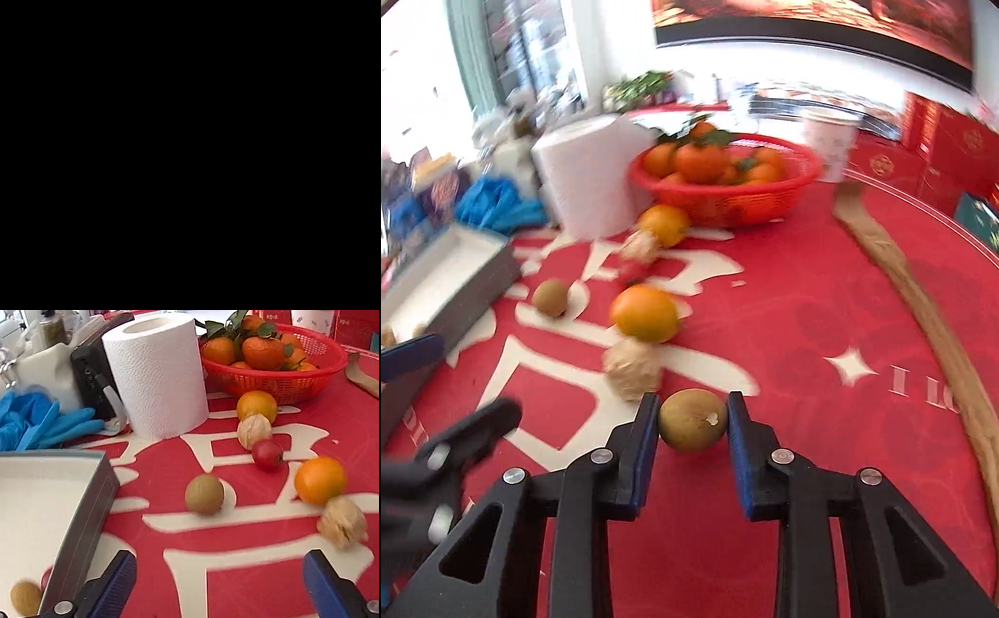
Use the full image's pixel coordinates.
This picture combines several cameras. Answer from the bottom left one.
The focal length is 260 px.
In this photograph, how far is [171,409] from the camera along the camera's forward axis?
22.1 centimetres

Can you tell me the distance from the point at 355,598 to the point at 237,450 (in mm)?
160

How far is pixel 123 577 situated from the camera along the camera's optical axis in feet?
0.316

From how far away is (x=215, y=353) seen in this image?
24.5 centimetres

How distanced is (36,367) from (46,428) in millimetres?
68

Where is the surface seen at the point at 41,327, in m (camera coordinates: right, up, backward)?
(-0.152, 0.138, -0.206)

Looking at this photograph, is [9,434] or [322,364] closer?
[9,434]

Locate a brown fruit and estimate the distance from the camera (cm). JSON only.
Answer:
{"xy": [26, 595], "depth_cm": 12.4}

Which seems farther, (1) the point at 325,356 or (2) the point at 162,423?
(1) the point at 325,356

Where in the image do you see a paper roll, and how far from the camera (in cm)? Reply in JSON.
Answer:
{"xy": [157, 374], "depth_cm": 19.6}

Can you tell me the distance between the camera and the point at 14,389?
235 millimetres

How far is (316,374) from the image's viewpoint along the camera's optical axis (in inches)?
7.74

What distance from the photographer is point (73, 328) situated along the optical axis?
9.78 inches

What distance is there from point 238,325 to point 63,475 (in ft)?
0.726

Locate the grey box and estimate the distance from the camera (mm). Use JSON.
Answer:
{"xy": [89, 502], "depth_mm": 158}

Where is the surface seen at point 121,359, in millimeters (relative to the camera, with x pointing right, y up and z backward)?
(-54, 81, -187)

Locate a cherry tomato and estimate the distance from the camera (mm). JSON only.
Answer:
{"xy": [267, 455], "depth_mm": 182}

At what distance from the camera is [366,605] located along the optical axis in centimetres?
6.1

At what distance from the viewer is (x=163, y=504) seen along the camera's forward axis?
0.187m

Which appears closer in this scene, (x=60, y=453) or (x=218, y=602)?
(x=218, y=602)
